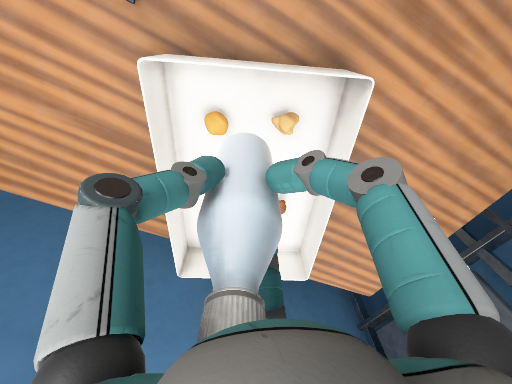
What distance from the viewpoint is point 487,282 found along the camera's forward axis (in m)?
1.293

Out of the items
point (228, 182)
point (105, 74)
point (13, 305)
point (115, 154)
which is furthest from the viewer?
point (13, 305)

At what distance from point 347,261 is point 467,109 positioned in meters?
0.605

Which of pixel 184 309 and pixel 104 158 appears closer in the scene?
pixel 104 158

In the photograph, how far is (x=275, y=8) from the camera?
441 mm

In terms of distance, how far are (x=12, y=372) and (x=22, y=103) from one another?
3.563ft

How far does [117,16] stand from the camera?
44.2cm

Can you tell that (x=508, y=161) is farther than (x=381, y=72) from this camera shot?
Yes

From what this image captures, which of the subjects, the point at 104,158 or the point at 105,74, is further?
the point at 104,158

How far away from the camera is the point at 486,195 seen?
2.350 ft

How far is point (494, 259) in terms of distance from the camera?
46.46 inches

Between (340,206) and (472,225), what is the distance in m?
1.364

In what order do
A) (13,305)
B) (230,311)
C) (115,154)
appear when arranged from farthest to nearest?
(13,305) > (115,154) > (230,311)

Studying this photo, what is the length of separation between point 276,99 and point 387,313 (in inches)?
70.42

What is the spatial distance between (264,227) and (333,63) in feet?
1.681

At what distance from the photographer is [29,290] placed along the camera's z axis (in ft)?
3.641

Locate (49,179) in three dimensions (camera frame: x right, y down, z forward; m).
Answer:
(-0.596, -0.036, 0.643)

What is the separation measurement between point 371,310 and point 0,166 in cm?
238.2

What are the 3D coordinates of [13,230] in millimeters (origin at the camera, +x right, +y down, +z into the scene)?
(-1399, 222, 1284)

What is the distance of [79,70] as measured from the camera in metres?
0.492

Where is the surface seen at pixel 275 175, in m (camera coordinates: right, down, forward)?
(0.012, -0.010, 0.141)

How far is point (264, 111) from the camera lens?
547 millimetres

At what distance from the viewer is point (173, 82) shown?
506 mm
